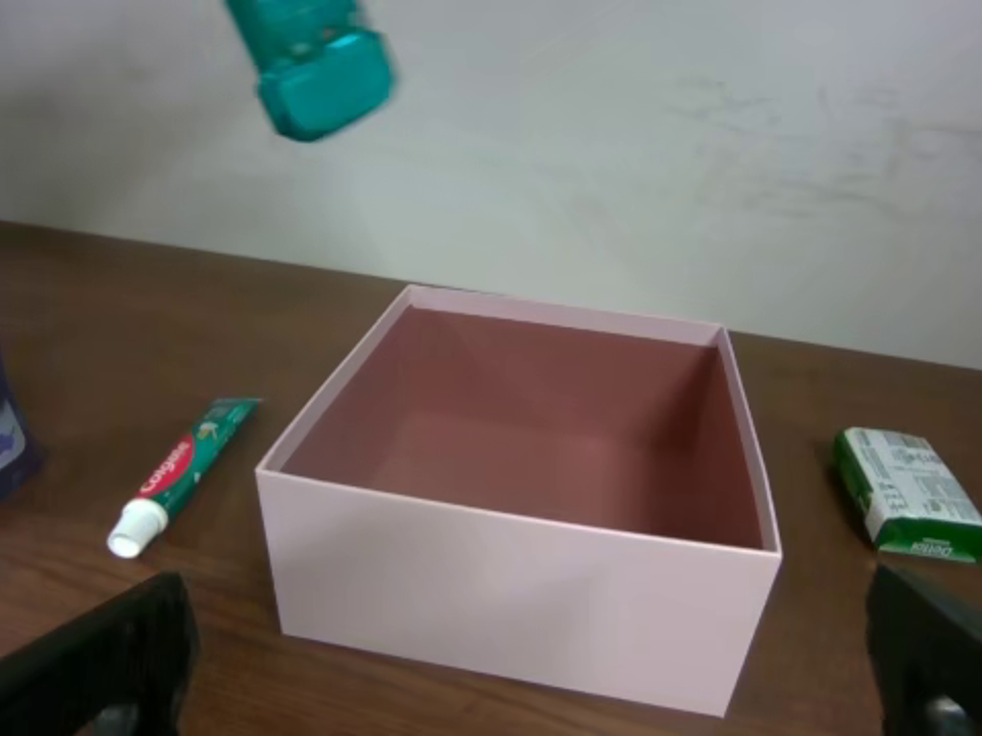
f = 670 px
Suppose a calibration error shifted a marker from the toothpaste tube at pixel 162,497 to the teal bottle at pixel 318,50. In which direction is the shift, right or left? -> Right.
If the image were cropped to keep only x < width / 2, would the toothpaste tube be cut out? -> No.
